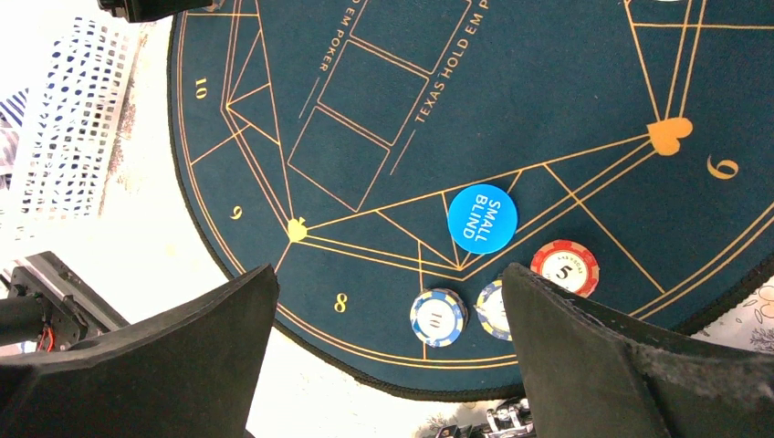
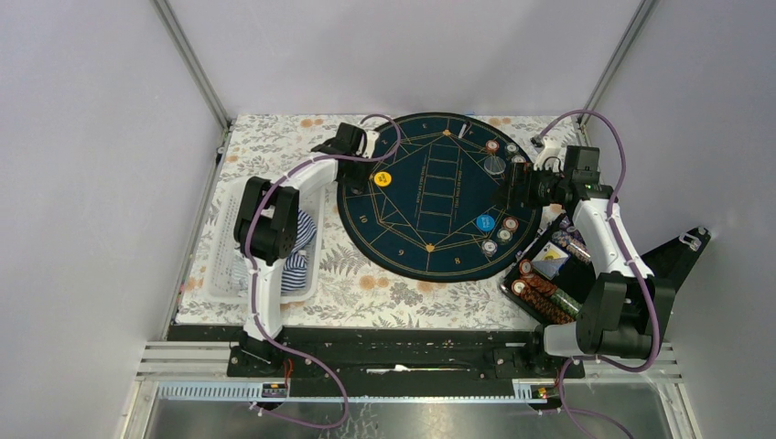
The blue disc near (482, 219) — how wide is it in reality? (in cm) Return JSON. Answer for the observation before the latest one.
{"value_cm": 5.0}

